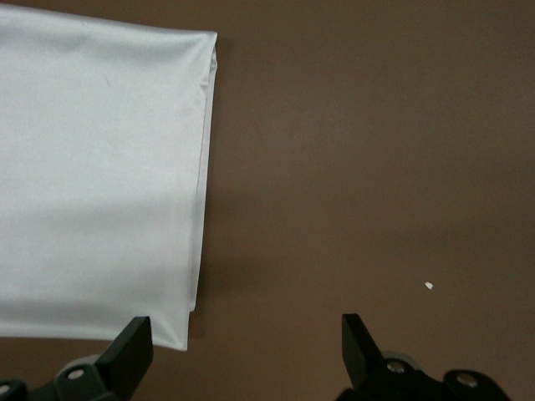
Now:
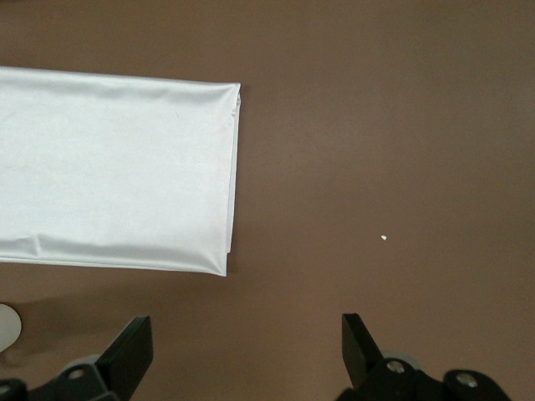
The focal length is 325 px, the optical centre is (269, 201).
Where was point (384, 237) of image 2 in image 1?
[429, 285]
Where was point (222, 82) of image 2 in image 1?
[187, 29]
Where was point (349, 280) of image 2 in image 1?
hidden
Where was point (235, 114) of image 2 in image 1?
[207, 86]
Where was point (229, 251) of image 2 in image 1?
[193, 308]
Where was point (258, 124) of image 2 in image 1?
[245, 104]
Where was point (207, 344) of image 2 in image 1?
out of view
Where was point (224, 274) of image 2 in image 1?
[184, 347]
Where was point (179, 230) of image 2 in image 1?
[110, 274]
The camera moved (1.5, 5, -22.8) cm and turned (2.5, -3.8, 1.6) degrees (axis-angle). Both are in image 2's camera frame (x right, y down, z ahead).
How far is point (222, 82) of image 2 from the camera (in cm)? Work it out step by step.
Match in image 1: (187, 29)
Lens distortion: small
Corrected for the turn = (187, 29) rotated by (-2.5, 3.8, -1.6) degrees = (207, 51)
Disparity in y = 51 - 82 = -31 px
Pixels from centre = 51 - 201 = -150 px
Depth = (focal length * move down - pixels from centre * move ahead) / disparity = (325 * 5 - (-150) * (-22.8)) / (-31) = (1625 - 3420) / (-31) = -1795 / (-31) = 57.9 cm
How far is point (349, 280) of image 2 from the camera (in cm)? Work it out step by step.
Match in image 1: hidden, so can't triangulate
Depth by eye ~ 61.6 cm
